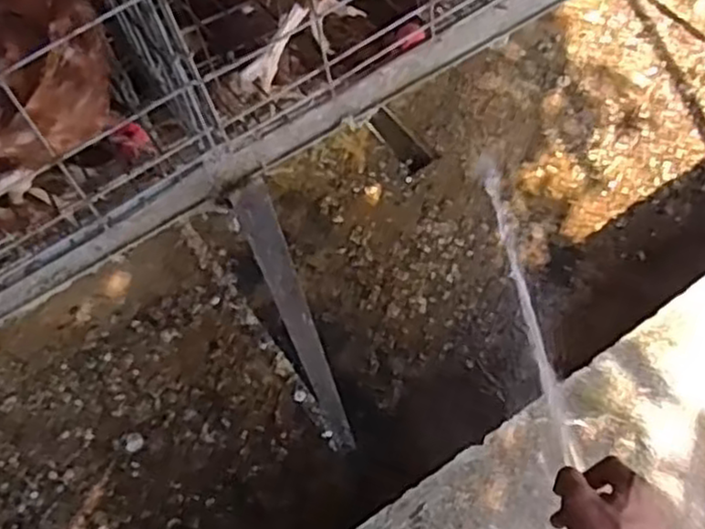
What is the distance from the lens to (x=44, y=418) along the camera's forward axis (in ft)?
6.513

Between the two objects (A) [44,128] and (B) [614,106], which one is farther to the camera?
(B) [614,106]

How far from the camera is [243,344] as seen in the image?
205.6 cm

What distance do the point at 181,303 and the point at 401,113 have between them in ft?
3.278

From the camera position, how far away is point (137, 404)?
1977 mm

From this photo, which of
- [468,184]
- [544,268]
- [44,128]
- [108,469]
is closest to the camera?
[44,128]

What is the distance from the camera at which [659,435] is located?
54.28 inches

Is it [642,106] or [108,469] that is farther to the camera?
[642,106]

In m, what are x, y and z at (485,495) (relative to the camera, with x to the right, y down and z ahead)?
(0.245, 0.426, 1.341)

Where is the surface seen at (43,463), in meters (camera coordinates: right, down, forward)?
(-0.796, 0.513, 1.904)

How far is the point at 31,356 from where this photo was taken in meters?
2.107

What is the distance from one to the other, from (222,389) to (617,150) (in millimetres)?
1397

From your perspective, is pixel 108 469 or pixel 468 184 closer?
pixel 108 469

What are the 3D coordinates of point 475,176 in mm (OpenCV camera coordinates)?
(391, -280, 2314)

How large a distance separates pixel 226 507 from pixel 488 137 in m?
1.394

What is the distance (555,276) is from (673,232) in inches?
14.14

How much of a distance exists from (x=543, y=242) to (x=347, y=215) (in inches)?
23.69

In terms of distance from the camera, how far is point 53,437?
1.946 m

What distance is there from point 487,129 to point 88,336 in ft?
4.593

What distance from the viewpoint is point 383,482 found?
72.41 inches

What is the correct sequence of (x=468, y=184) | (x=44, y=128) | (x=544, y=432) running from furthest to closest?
(x=468, y=184) → (x=544, y=432) → (x=44, y=128)

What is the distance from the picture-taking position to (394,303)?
2.071 meters

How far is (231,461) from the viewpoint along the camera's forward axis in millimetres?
1844
